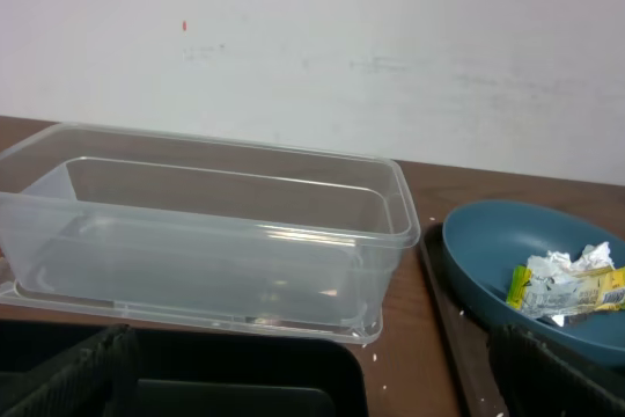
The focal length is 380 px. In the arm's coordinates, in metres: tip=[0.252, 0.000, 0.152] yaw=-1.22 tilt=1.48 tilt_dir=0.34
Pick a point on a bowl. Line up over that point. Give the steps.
Bowl: at (498, 232)
Spot straight below the gripper: below the image
Offset right in the image ~ 0.229 m
Offset up in the image ~ 0.285 m
Image right, in the arm's axes = (cos(yaw), sin(yaw)) = (cos(-1.22), sin(-1.22)) = (0.344, -0.939)
Image up, in the arm's axes = (-sin(yaw), cos(yaw)) = (0.939, 0.344)
Move = offset right * image right + offset up * image up = 0.229 * (0.344, -0.939) + 0.285 * (0.939, 0.344) = (0.346, -0.117) m
Target = tip + move = (0.252, 0.000) + (0.346, -0.117) = (0.598, -0.117) m
Distance to move = sqrt(0.346**2 + (-0.117)**2) = 0.365 m
Lined up already (within 0.02 m)? 0.365 >= 0.02, so no
